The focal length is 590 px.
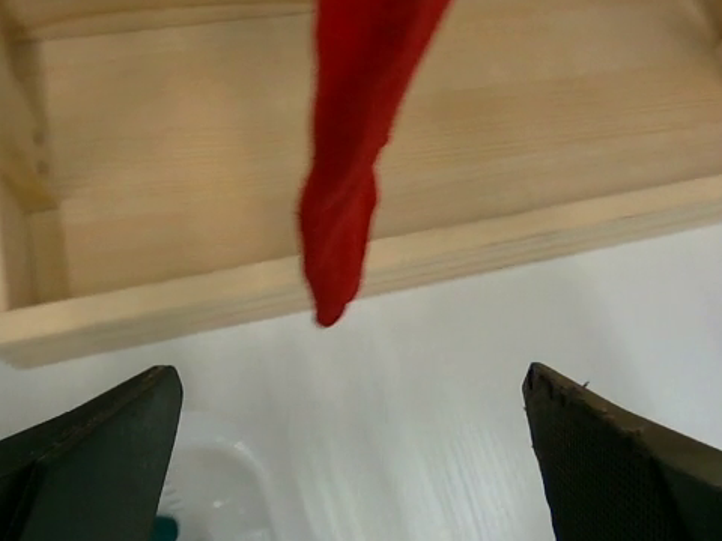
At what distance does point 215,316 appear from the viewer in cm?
31.9

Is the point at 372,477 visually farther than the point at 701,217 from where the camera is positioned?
No

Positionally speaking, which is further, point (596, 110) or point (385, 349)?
point (596, 110)

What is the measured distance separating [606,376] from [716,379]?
7.8cm

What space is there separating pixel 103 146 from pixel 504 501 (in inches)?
12.84

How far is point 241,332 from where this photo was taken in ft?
1.126

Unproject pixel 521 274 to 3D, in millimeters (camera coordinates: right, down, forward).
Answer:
(105, 3, 390)

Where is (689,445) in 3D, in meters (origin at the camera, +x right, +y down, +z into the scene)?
(0.053, 0.028, 0.095)

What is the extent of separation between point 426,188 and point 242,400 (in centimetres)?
18.4

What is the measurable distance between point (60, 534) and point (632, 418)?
9.8 cm

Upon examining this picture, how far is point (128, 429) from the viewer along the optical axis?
11.4 cm

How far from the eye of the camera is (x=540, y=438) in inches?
5.35

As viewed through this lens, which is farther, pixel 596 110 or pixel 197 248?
pixel 596 110

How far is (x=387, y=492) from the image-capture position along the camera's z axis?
0.322 metres

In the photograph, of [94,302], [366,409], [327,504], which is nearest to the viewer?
[94,302]

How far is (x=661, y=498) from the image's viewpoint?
3.25 inches

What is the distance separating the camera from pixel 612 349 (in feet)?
1.243

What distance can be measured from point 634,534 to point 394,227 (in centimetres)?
30.3

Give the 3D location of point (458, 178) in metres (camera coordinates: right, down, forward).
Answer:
(0.066, -0.062, 0.406)

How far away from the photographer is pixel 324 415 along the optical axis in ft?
1.091

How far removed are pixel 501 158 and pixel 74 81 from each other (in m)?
0.292

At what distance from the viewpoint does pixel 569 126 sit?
0.439 metres

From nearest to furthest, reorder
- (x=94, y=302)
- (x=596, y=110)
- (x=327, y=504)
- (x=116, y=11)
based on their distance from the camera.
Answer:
1. (x=94, y=302)
2. (x=327, y=504)
3. (x=116, y=11)
4. (x=596, y=110)
